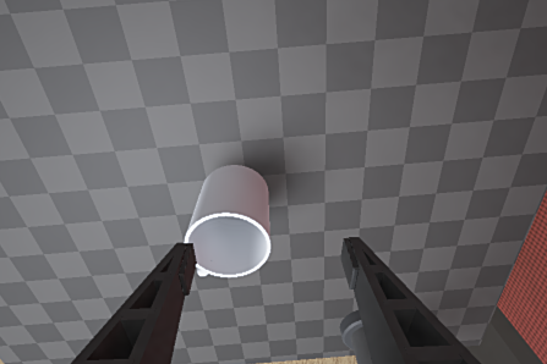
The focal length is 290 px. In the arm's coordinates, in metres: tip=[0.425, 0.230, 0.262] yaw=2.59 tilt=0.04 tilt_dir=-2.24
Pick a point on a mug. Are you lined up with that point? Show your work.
Mug: pixel (230, 235)
Where the gripper would land: (264, 103)
Gap right in the picture ≈ -0.045 m
Gap up in the picture ≈ -0.154 m
Picture right, in the arm's axes = (cos(yaw), sin(yaw)) = (cos(2.59), sin(2.59)) = (-0.852, 0.524)
Picture up, in the arm's axes = (-sin(yaw), cos(yaw)) = (-0.524, -0.852)
Move = gap right × picture right + gap up × picture up = -0.045 × (-0.852, 0.524) + (-0.154) × (-0.524, -0.852) = (0.119, 0.108) m
New position = tip + move = (0.425, 0.230) + (0.119, 0.108) = (0.544, 0.338) m
Length of the move = √(0.119² + 0.108²) = 0.161 m
Lined up (within 0.02 m)? 0.161 ≥ 0.02, so no
